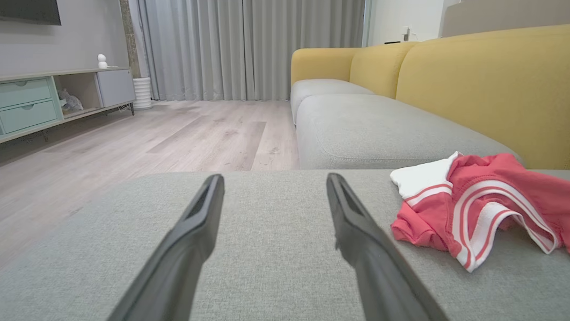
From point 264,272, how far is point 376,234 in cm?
19.9

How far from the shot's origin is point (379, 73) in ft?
6.20

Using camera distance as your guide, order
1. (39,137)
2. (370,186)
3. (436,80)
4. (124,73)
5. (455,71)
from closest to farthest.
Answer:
(370,186) < (455,71) < (436,80) < (39,137) < (124,73)

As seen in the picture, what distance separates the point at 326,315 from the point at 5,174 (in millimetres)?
1918

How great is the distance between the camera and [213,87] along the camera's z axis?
3.63 m

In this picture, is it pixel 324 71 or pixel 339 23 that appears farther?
pixel 339 23

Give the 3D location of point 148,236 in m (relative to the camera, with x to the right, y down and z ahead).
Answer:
(-0.162, 0.090, 0.302)

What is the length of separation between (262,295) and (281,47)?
11.842ft

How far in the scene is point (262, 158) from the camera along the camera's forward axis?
1.55 m

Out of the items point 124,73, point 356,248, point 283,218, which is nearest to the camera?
point 356,248

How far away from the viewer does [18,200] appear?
42.18 inches

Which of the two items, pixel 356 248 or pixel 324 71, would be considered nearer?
pixel 356 248

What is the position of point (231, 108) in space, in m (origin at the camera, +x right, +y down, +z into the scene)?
(-0.630, -0.614, 3.059)

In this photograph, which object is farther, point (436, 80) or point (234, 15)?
point (234, 15)

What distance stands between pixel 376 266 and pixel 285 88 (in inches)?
146.16

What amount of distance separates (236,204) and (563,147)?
81.0cm

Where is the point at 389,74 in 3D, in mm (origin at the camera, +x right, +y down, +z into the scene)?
(673, -557, 1716)

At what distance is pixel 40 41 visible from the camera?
75.31 inches

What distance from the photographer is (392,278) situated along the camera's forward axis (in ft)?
0.21

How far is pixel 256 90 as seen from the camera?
11.955ft

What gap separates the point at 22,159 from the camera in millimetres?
1524

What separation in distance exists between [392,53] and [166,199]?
1771 mm

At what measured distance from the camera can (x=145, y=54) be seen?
136.79 inches
